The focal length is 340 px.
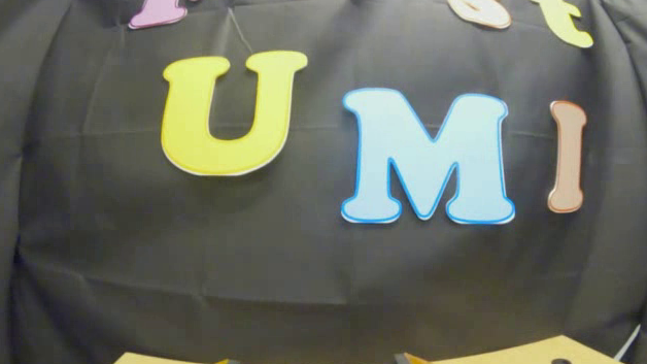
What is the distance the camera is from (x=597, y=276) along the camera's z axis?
2.262 feet

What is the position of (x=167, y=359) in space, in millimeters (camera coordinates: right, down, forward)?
(-359, 449, 587)

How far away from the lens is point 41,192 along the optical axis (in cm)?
61.8

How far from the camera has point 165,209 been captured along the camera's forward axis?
2.090 feet

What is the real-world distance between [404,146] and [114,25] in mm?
860

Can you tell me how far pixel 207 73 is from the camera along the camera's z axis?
0.678 meters

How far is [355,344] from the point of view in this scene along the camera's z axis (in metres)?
0.641

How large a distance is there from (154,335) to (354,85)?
0.788m

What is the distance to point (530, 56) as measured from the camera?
702mm

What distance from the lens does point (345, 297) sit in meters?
0.643

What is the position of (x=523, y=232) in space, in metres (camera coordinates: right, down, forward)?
(0.477, 0.124, 0.671)

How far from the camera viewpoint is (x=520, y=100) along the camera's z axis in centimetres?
69.2

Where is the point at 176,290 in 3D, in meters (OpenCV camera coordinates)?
(-0.319, 0.259, 0.625)

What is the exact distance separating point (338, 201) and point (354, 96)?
0.815 feet

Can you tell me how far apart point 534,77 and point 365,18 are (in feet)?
1.524

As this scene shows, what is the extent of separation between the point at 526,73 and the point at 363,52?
436 mm

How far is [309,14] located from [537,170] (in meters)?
0.699

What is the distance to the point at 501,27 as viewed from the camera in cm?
71.3
